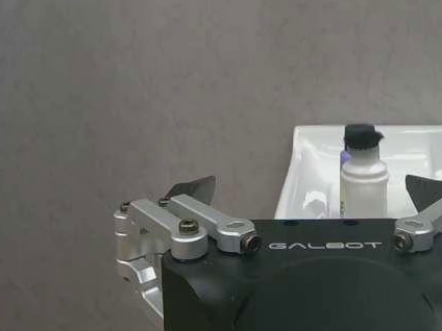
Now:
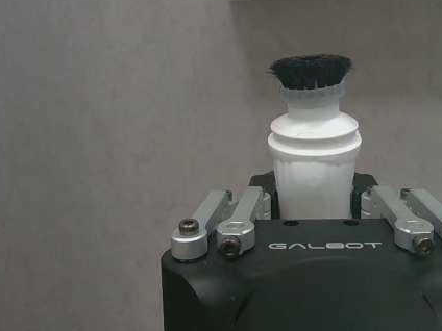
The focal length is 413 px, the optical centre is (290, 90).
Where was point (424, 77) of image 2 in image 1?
out of view
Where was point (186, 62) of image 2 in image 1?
out of view
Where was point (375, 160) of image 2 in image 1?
[357, 22]
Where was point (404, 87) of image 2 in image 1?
out of view
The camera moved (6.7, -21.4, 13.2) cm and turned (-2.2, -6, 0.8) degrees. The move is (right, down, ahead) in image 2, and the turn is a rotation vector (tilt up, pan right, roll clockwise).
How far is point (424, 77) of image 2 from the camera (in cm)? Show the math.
In image 1: out of view, so can't triangulate
Depth by eye ~ 46.2 cm
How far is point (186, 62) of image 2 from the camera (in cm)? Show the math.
In image 1: out of view, so can't triangulate
Depth by eye ~ 51.3 cm
